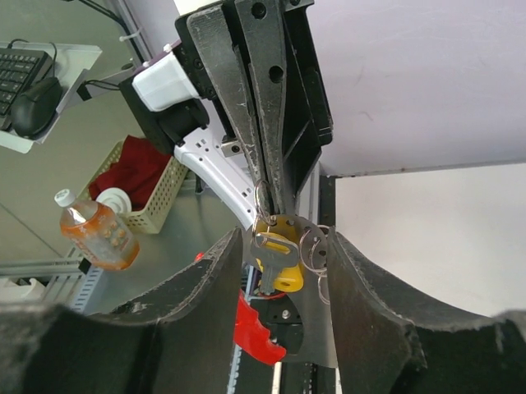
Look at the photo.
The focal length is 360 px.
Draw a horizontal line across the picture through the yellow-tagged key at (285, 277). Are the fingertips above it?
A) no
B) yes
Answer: B
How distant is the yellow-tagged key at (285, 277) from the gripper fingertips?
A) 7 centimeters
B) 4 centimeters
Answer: B
